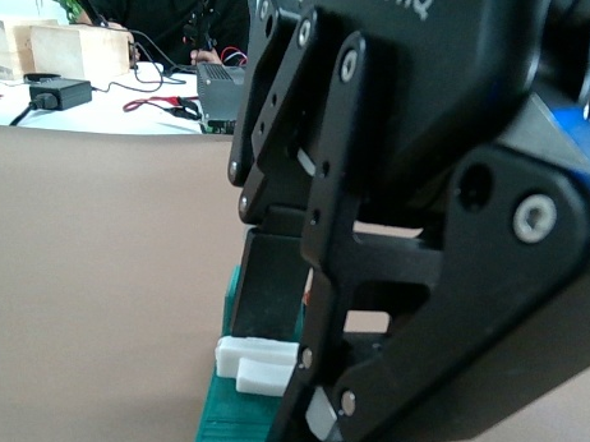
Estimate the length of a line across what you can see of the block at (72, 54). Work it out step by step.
True span ≈ 18.5 cm
Edge pixels: (35, 54), (128, 54)
Span in pixels = 128 - 35 = 93 px
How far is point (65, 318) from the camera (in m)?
0.237
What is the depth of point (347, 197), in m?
0.098
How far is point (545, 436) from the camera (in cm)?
19.3
